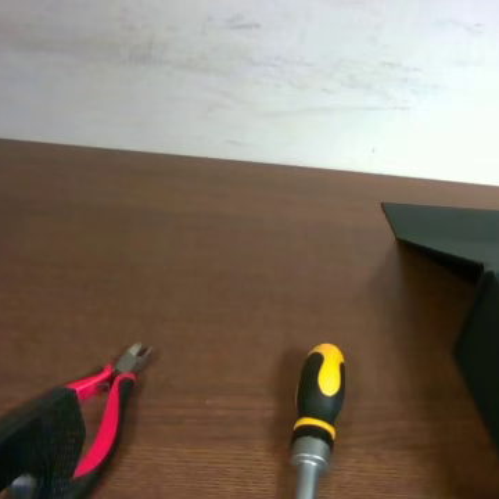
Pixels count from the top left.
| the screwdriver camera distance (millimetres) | 280 |
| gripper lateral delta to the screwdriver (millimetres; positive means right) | +16 |
